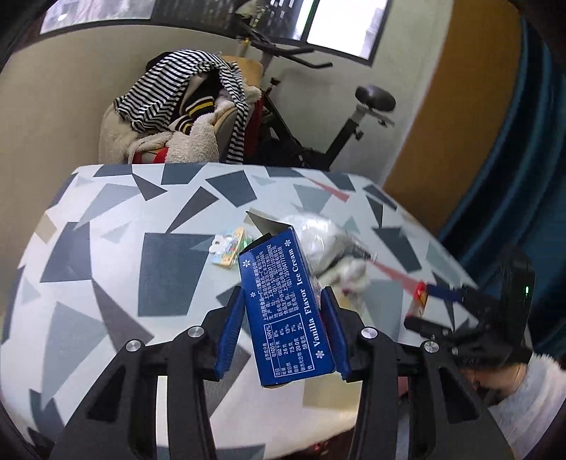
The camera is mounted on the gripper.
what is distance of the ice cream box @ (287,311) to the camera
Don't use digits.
Ten centimetres.
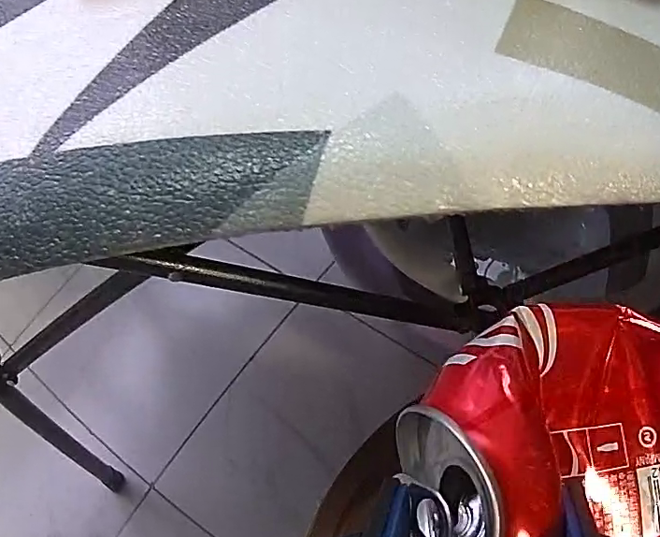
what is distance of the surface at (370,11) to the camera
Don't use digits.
Eighteen centimetres.
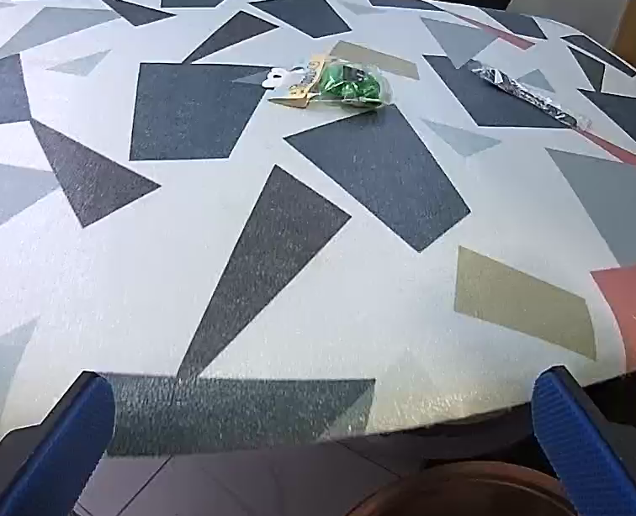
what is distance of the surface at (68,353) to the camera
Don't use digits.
Twenty-one centimetres.
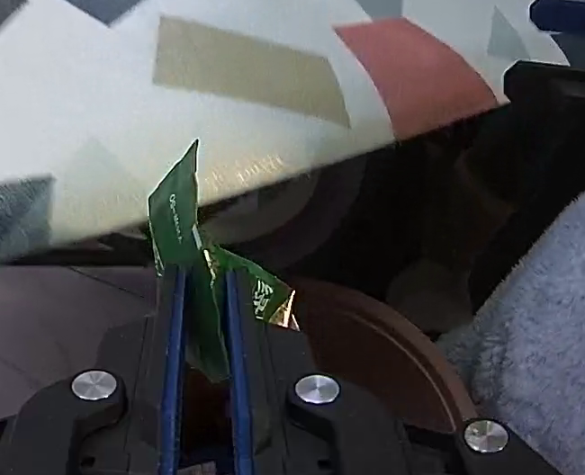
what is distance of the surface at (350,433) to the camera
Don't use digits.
Seven centimetres.
